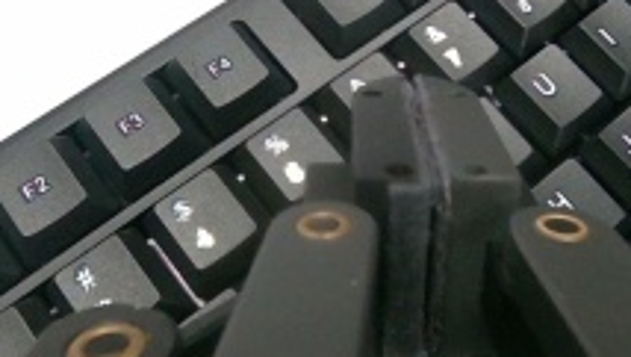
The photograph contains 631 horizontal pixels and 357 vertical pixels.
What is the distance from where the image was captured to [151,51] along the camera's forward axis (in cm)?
12.3

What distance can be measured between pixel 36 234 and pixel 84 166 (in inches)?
0.56

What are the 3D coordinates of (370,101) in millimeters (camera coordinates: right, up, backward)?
(9, 12, -102)

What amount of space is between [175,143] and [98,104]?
0.051 ft

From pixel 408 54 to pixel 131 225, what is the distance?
5.9 cm

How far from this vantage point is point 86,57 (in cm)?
14.4

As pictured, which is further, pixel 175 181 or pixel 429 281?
pixel 175 181

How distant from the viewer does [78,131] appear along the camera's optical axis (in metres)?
0.117

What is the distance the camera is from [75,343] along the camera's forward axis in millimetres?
65

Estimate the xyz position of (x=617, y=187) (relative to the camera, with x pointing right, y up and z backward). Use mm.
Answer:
(55, -2, -113)

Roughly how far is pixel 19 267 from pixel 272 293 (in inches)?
2.45

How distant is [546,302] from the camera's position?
65 millimetres

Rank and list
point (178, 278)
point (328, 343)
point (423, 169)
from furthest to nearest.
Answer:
point (178, 278)
point (423, 169)
point (328, 343)

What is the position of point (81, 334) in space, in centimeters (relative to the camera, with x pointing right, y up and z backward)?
(-2.4, -1.6, -6.6)

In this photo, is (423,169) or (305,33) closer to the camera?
(423,169)

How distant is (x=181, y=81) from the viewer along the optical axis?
0.120 meters

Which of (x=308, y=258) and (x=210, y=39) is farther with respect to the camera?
(x=210, y=39)

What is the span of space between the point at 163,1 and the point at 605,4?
96 millimetres

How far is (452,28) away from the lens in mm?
121

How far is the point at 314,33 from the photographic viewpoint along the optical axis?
12.6 cm

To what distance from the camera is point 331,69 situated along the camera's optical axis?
0.122 m

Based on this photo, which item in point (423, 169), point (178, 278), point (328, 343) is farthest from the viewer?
point (178, 278)
